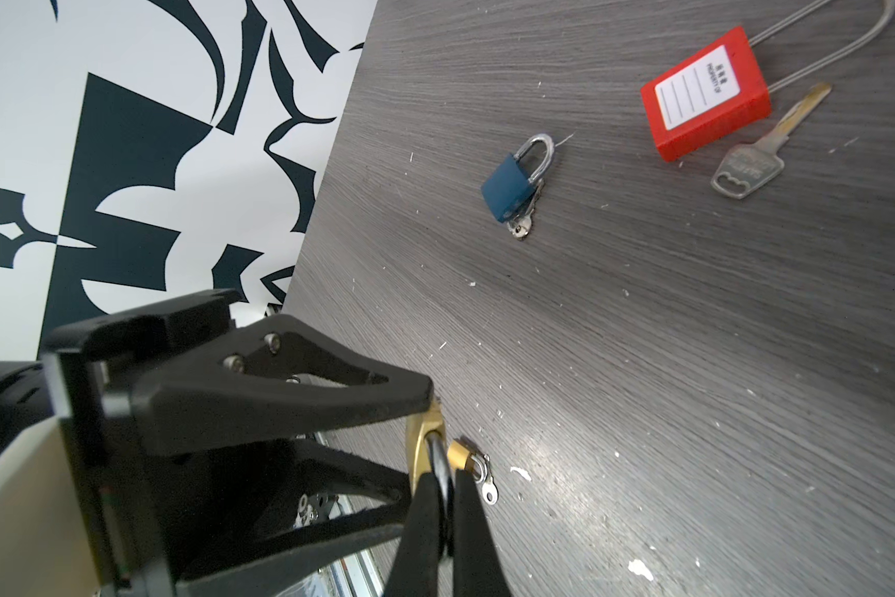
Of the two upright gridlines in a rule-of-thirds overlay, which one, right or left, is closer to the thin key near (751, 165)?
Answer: right
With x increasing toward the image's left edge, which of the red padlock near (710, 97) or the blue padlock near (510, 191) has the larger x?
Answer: the blue padlock
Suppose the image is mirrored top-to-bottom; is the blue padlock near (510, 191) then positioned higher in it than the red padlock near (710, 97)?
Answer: yes
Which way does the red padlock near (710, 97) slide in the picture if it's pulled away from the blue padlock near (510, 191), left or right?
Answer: right
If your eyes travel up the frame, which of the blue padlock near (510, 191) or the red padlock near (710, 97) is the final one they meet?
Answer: the red padlock
